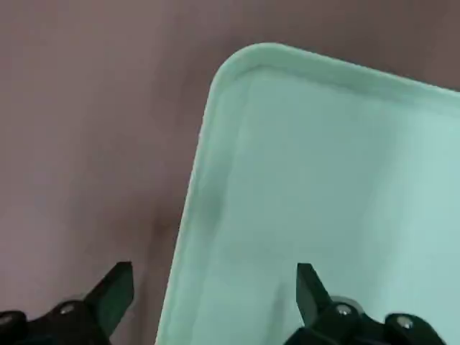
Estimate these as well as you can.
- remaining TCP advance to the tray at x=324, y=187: 3.3 cm
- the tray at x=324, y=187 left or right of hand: right
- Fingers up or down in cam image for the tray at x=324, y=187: up
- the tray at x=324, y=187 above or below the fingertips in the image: above
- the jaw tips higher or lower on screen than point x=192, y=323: higher
